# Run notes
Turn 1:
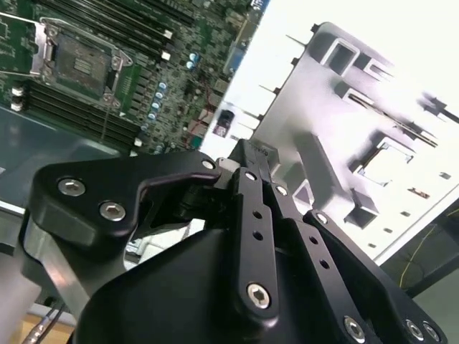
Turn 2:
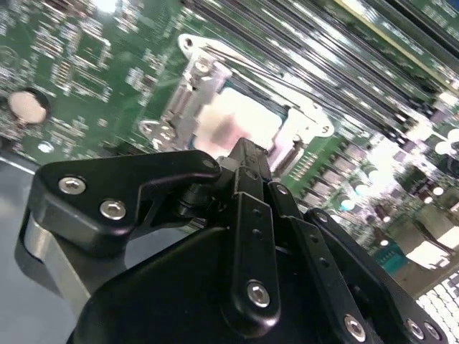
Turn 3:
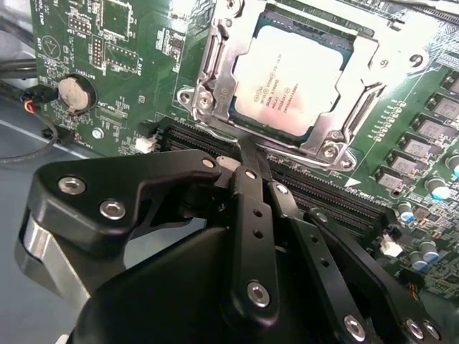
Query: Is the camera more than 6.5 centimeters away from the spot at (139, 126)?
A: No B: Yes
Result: B
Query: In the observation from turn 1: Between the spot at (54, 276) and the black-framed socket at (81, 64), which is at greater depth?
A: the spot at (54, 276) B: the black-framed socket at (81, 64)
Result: B
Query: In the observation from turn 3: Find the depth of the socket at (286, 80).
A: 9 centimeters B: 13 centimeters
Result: B
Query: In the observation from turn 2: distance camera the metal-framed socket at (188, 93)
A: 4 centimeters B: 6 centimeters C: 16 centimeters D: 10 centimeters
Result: C
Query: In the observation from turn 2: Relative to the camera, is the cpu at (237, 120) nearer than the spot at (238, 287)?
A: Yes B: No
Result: B
